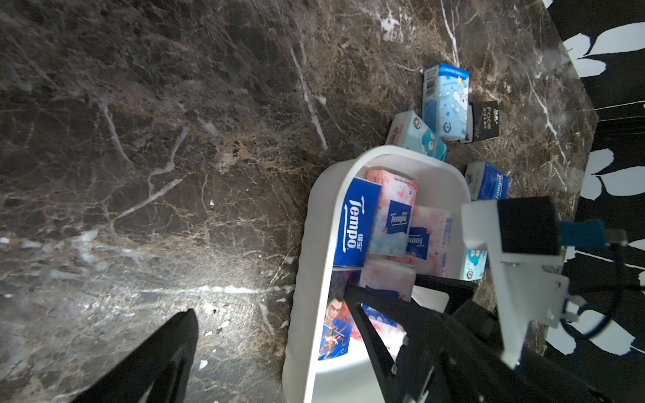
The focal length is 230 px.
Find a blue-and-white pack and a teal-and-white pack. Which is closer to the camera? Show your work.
Blue-and-white pack: pixel (488, 181), depth ~ 30.2 cm
Teal-and-white pack: pixel (417, 136), depth ~ 22.5 cm
Compare the depths: 22.5 < 30.2
Answer: teal-and-white pack
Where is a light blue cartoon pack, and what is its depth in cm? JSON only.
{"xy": [444, 101], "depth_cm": 24.9}
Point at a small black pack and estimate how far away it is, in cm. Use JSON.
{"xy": [483, 120], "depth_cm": 29.5}
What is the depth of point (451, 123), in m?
0.25
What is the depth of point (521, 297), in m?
0.13
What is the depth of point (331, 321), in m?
0.19
